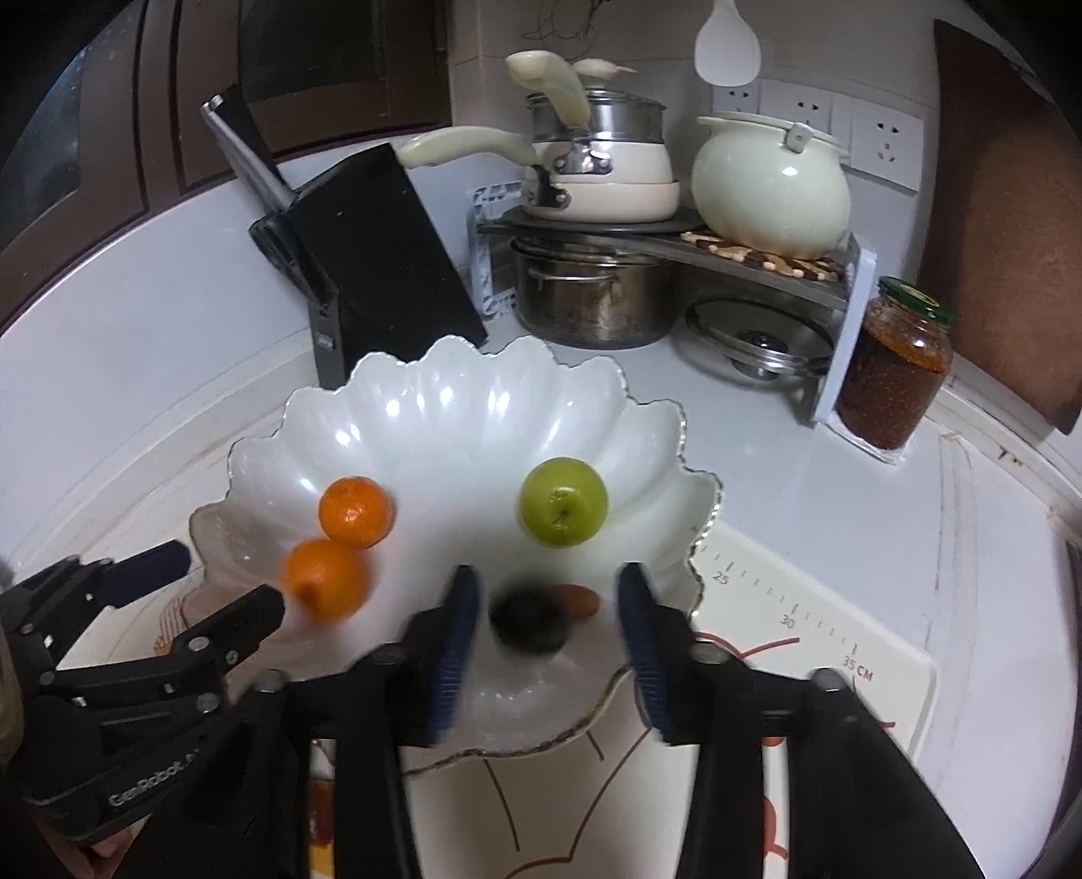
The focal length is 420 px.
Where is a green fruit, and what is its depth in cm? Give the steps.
Pixel: (561, 499)
Endpoints: (519, 502), (608, 502)
Span in the image = 608 − 519 = 89 px
Physical span ≈ 4.7 cm
Depth = focal length × physical span / span in the image = 420 × 4.7 / 89 = 22.2 cm
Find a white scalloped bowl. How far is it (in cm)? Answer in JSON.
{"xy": [452, 429], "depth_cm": 30.0}
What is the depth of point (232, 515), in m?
0.200
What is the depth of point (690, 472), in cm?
20.0
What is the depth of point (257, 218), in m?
0.277
